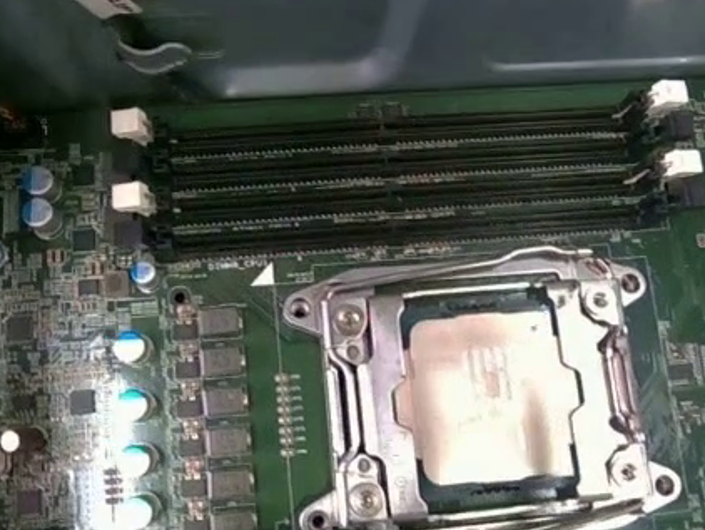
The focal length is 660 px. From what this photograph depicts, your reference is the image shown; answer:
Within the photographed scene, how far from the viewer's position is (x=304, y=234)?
0.609ft

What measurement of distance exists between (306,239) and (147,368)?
5.6 cm

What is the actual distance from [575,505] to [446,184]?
9.5 centimetres

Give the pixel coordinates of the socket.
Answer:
(358,402)

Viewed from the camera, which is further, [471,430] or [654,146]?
[654,146]

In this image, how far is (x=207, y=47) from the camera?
0.18 m

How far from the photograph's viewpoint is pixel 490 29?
0.18 meters

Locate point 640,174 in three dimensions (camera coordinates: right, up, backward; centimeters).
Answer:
(8.3, 2.6, -19.4)

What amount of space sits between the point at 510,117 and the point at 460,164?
0.02 metres

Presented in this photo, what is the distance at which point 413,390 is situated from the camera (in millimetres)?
173

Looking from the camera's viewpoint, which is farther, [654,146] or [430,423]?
[654,146]

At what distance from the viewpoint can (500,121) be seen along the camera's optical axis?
19.9 centimetres

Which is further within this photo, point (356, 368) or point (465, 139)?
point (465, 139)

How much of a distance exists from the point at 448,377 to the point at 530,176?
65 mm

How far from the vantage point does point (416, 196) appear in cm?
19.2

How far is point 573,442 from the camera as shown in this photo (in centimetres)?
17.4

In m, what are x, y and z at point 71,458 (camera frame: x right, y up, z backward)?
(-0.074, -0.051, -0.168)

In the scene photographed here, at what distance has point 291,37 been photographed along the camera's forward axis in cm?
17.8
